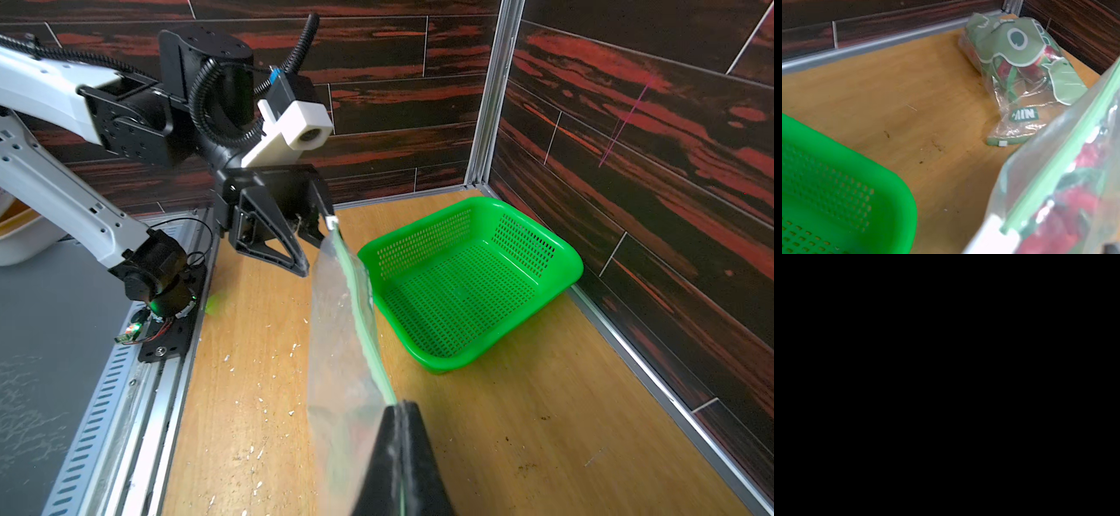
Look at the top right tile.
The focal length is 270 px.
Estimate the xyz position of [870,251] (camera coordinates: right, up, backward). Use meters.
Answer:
(-0.079, -0.123, -0.341)

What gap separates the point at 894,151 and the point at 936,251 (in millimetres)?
151

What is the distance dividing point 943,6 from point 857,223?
52.1cm

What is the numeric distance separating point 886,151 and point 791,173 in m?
0.12

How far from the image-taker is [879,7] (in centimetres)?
58.7

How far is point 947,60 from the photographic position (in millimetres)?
603

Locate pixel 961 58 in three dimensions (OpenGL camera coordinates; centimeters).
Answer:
(2.7, 14.2, -61.3)

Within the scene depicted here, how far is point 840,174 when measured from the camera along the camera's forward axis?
31.6cm

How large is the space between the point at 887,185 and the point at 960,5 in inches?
22.13

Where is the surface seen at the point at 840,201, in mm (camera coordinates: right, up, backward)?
(-106, -70, -336)

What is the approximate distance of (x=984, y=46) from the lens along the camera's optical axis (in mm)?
500

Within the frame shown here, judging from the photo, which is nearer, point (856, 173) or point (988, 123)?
point (856, 173)

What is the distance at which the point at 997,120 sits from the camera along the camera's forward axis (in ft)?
1.66

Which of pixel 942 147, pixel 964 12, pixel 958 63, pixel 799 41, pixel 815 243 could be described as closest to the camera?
pixel 815 243

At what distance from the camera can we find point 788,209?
0.37 m

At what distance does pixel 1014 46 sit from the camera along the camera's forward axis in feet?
1.64

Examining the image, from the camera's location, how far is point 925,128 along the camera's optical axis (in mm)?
476

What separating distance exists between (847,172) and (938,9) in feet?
1.60

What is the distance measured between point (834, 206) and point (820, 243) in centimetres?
3.9

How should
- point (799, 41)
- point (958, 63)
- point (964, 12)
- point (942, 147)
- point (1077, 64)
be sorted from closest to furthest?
point (942, 147) → point (799, 41) → point (958, 63) → point (1077, 64) → point (964, 12)

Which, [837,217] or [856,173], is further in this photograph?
[837,217]

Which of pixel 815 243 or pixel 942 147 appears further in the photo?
pixel 942 147

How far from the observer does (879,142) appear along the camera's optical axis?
1.487ft
